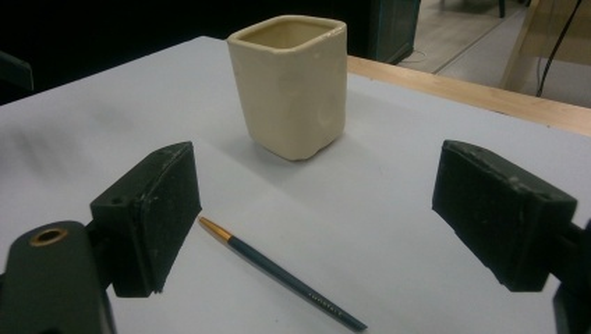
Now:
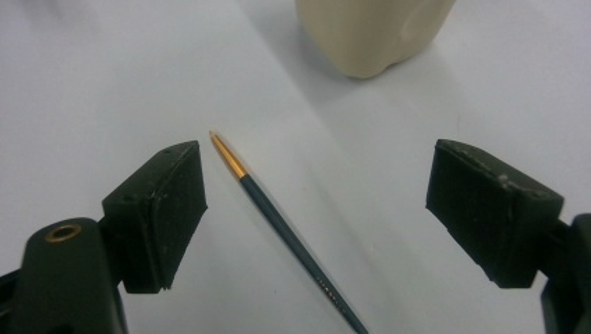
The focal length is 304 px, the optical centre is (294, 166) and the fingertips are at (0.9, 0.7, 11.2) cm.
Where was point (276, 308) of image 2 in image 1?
[280, 332]
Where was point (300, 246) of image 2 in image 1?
[287, 274]
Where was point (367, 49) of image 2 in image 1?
[300, 134]
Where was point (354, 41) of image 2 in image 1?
[290, 129]
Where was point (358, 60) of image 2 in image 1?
[298, 144]
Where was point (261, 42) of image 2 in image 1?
[226, 157]
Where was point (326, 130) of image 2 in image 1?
[288, 196]
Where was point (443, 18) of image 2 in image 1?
[343, 112]
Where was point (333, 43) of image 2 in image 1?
[277, 139]
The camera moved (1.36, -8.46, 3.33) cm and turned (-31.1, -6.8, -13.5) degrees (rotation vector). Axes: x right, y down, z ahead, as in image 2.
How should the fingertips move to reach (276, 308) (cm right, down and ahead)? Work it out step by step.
In image 1: (280, 332)
Lens distortion: small
Corrected for the turn = (280, 332) rotated by (31.1, 6.8, 13.5) degrees = (301, 151)
Disparity in y = 151 - 308 = -157 px
Pixels from centre = 151 - 166 = -15 px
Depth = (focal length * move down - pixels from centre * move ahead) / disparity = (304 * (-8.46) - (-15) * 3.33) / (-157) = (-2571.84 - (-49.95)) / (-157) = -2521.89 / (-157) = 16.1 cm
Right of the camera = (x - centre x) * depth / focal length = (276 - 294) * 16.1 / 304 = -1.0 cm
Down from the camera = (y - centre y) * depth / focal length = (308 - 166) * 16.1 / 304 = 7.5 cm
From the fingertips = (right, down, depth) - fingertips = (-1.0, 7.5, 16.1) - (0.9, 0.7, 11.2) = (-1.9, 6.8, 4.9) cm
Would the fingertips close on that exact spot? no
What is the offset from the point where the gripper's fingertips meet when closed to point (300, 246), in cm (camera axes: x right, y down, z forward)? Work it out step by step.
In image 1: (287, 274)
Lens distortion: small
Corrected for the turn = (287, 274) rotated by (31.1, 6.8, 13.5) degrees = (319, 105)
Disparity in y = 105 - 246 = -141 px
Pixels from centre = 105 - 166 = -61 px
Depth = (focal length * move down - pixels from centre * move ahead) / disparity = (304 * (-8.46) - (-61) * 3.33) / (-141) = (-2571.84 - (-203.13)) / (-141) = -2368.71 / (-141) = 16.8 cm
Right of the camera = (x - centre x) * depth / focal length = (300 - 294) * 16.8 / 304 = 0.3 cm
Down from the camera = (y - centre y) * depth / focal length = (246 - 166) * 16.8 / 304 = 4.4 cm
From the fingertips = (right, down, depth) - fingertips = (0.3, 4.4, 16.8) - (0.9, 0.7, 11.2) = (-0.6, 3.7, 5.6) cm
Would the fingertips close on that exact spot? no
